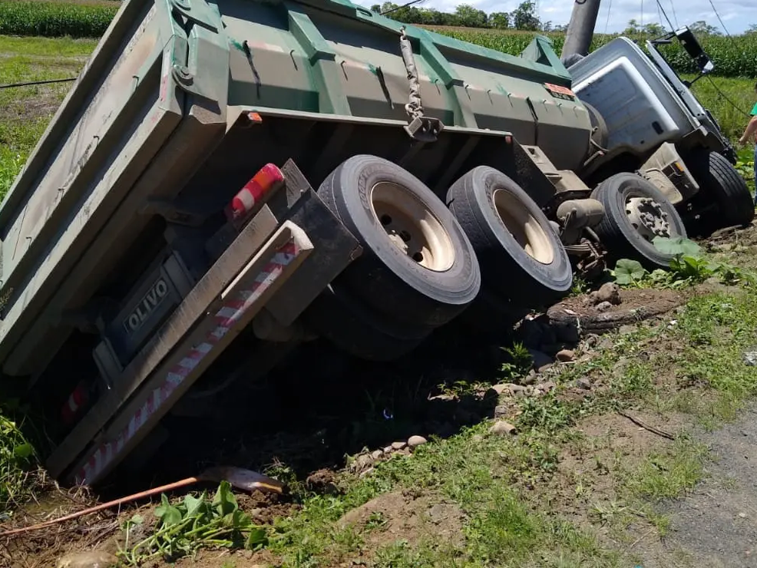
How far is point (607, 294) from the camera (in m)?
6.242
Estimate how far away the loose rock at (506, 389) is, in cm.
468.0
